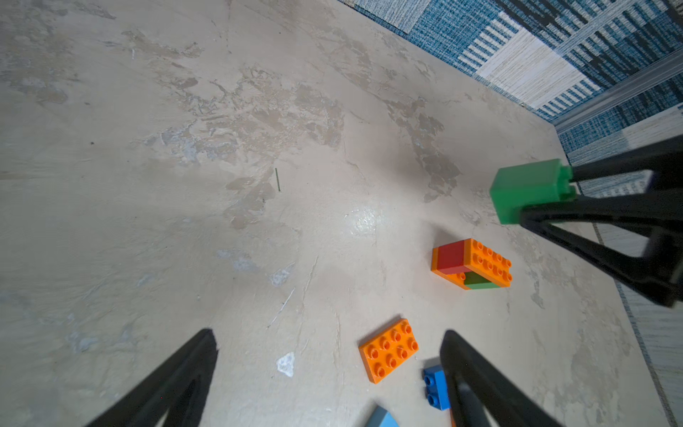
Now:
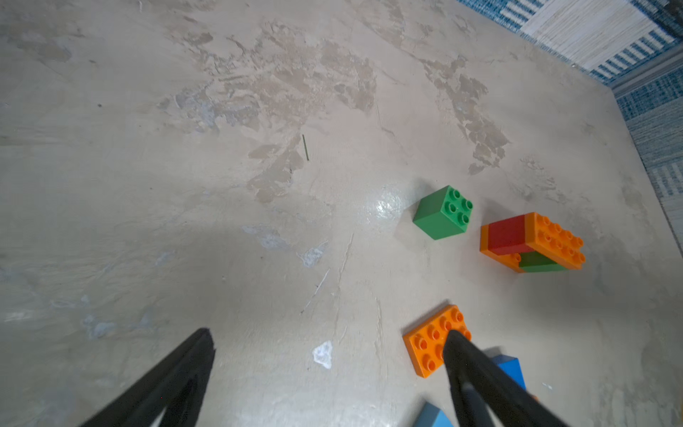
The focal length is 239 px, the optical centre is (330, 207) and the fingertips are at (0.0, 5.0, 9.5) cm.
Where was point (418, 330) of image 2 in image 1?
[371, 341]
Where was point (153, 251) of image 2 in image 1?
[136, 273]
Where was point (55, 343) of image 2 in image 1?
[42, 357]
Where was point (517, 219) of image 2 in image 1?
[459, 244]
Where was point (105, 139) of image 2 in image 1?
[96, 173]
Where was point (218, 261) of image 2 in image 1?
[194, 282]
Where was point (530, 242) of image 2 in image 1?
[467, 264]
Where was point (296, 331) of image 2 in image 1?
[263, 344]
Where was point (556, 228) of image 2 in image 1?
[488, 252]
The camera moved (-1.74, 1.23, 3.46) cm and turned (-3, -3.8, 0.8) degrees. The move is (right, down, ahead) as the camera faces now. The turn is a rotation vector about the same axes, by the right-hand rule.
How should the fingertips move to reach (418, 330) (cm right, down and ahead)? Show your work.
In image 1: (371, 341)
Lens distortion: small
With the camera's turn undone = (371, 341) rotated by (3, 3.8, -0.8) degrees = (388, 326)
Disparity in x = 388 − 418 = -30 px
Pixels from centre = 388 − 330 = 58 px
Depth = (focal length × move right − pixels from centre × move ahead) / disparity = (239 × (-1.74) − 58 × 3.46) / (-30) = (-415.86 − 200.68) / (-30) = -616.54 / (-30) = 20.6 cm
Right of the camera ≈ 7.6 cm
Down from the camera ≈ 9.9 cm
From the fingertips = (right, down, depth) − fingertips = (7.6, 9.9, 20.6) − (0.0, 5.0, 9.5) = (7.6, 4.9, 11.1) cm
Between the fingers? no
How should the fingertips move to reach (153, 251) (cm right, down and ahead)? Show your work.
In image 1: (136, 273)
Lens distortion: small, but non-square pixels can throw off triangulation
Estimated depth ≈ 16.4 cm
Right of the camera ≈ -12.1 cm
Down from the camera ≈ 2.8 cm
From the fingertips = (right, down, depth) − fingertips = (-12.1, 2.8, 16.4) − (0.0, 5.0, 9.5) = (-12.1, -2.2, 6.9) cm
Between the fingers? no
